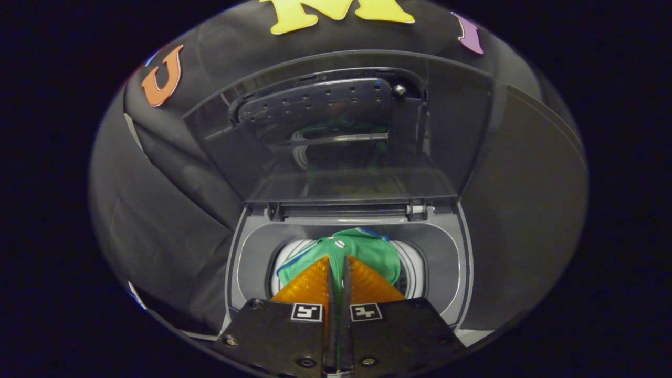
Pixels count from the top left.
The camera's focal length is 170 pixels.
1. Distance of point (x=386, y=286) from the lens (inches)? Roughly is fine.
4 in
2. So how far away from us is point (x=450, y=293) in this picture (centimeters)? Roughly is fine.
14 cm
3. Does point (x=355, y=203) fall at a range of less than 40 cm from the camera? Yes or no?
yes
